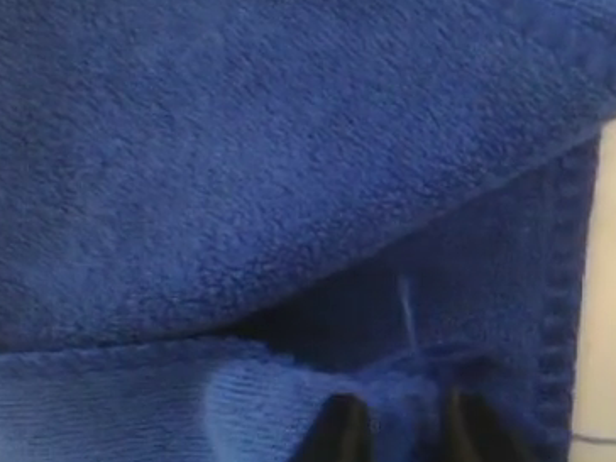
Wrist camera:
* **camera-to-blue towel near (190,153) distance:** 128 millimeters
* **distance from point (339,339) to the blue towel near (190,153):** 37 millimeters
* **point (339,339) camera range:** 133 millimeters
